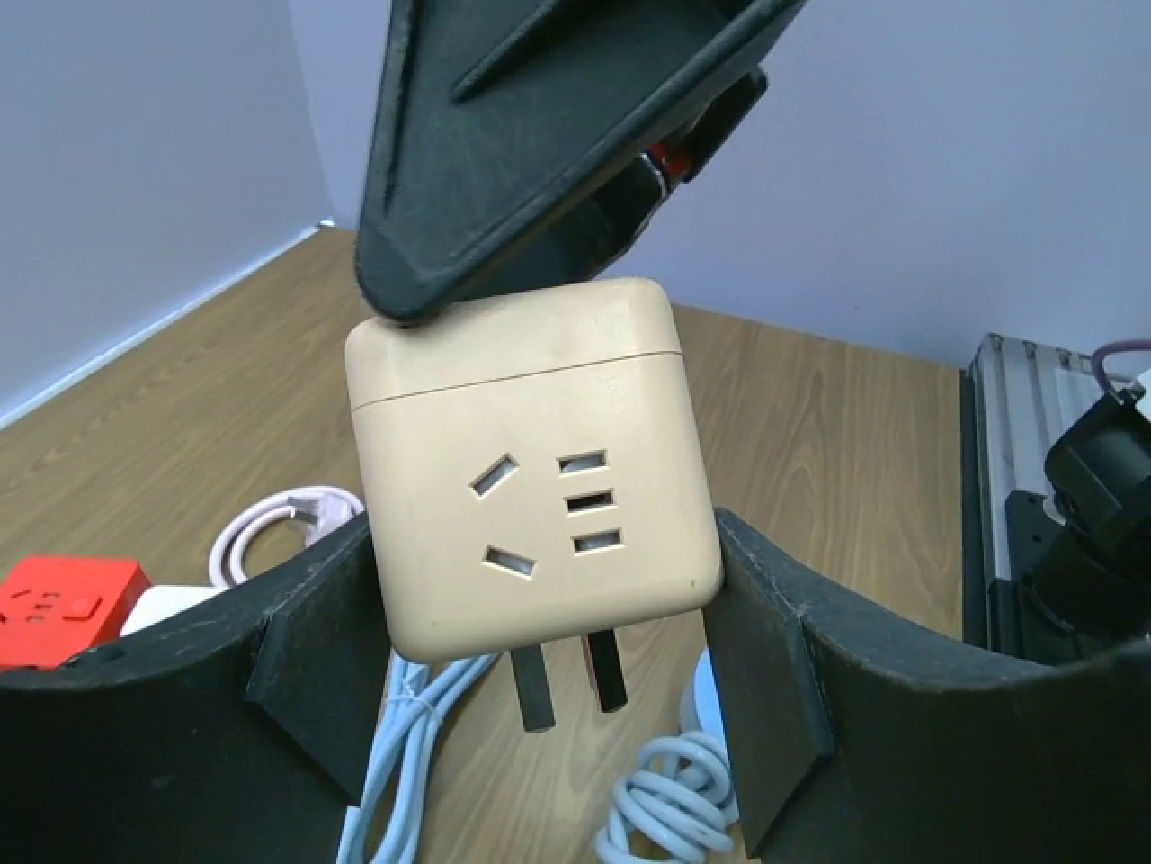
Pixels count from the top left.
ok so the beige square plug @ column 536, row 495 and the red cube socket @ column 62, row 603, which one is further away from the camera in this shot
The red cube socket.
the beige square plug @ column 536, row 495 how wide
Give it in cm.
5.5 centimetres.
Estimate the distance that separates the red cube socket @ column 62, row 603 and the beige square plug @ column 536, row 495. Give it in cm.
31.9 centimetres.
